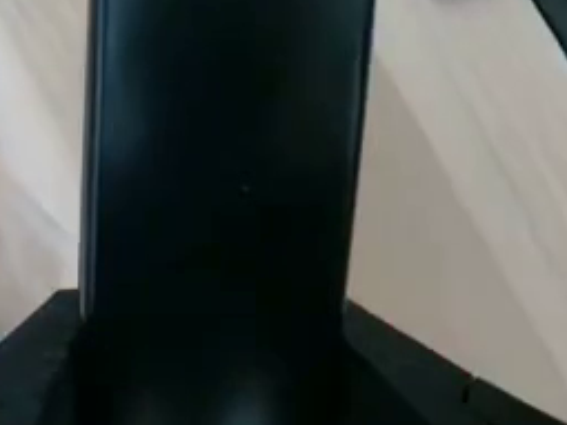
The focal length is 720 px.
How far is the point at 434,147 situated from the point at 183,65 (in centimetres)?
15.4

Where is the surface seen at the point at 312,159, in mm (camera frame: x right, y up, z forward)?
(3, 6, 82)

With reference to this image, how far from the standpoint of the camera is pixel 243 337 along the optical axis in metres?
0.08

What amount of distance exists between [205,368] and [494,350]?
15.0 centimetres

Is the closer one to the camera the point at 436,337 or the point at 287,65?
the point at 287,65

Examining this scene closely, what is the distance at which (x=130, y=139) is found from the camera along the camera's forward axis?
0.08 meters

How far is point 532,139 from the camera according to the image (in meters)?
0.23

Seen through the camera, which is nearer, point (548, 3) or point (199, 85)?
point (199, 85)

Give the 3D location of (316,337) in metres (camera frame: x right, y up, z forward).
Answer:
(0.003, -0.014, 0.086)

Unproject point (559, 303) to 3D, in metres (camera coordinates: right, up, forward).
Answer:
(0.073, -0.025, 0.221)

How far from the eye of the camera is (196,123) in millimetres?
79

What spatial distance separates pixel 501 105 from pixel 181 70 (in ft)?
0.54

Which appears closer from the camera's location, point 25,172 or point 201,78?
point 201,78

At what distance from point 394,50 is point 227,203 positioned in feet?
0.51

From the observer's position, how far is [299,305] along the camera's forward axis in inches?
3.33

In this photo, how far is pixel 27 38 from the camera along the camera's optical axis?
0.708ft

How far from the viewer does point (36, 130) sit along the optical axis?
0.700 feet

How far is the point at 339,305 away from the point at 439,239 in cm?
13.8

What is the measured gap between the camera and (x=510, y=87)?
0.740 feet

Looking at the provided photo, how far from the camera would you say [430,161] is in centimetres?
22.2

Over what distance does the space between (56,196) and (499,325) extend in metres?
0.13
